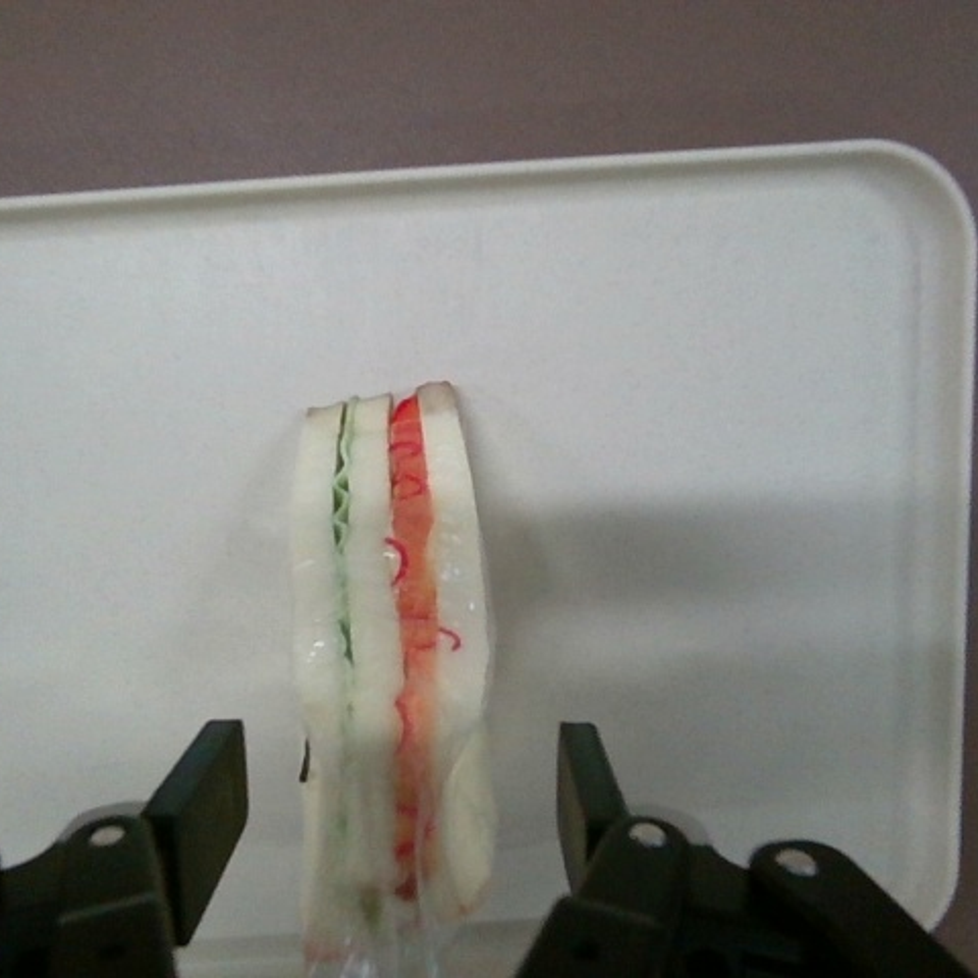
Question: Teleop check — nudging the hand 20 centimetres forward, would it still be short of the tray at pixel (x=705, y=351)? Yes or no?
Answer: no

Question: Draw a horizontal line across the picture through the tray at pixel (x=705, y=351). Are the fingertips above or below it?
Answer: below

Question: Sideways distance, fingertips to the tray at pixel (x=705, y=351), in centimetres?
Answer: right by 8.7

